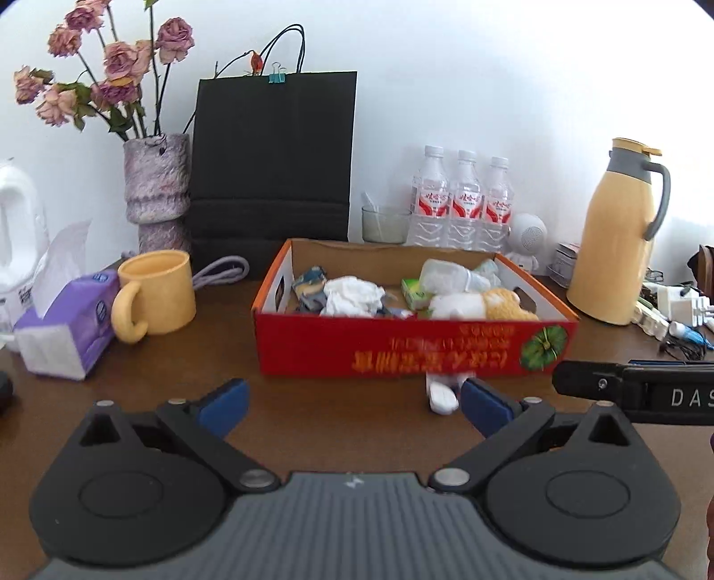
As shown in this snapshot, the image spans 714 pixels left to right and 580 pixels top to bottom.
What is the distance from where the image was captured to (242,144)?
443 mm

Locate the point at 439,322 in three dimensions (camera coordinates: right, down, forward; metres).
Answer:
(0.073, 0.021, 0.283)

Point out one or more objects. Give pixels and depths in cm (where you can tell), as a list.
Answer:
- glass [383,222]
- yellow mug [154,294]: 32.8 cm
- clear plastic bottle [451,277]
- crumpled white tissue [352,294]: 38.6 cm
- green packet [412,292]: 45.8 cm
- black paper bag [272,164]: 45.6 cm

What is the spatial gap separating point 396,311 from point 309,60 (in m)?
0.458

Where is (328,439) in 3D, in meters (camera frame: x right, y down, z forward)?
(-0.021, 0.109, 0.243)

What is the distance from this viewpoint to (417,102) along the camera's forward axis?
513 millimetres

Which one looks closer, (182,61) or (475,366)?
(475,366)

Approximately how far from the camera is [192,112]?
1.639ft

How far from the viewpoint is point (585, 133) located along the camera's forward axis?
0.519 m

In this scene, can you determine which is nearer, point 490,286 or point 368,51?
point 490,286

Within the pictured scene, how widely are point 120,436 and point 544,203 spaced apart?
2.391 ft

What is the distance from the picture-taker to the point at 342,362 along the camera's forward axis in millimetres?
299

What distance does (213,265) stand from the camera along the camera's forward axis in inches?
18.05

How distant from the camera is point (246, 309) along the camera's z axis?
0.424m

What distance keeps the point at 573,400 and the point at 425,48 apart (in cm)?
59.3

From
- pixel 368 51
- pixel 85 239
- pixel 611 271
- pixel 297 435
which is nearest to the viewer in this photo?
pixel 297 435

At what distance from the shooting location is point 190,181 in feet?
1.506

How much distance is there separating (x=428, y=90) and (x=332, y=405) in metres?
0.536
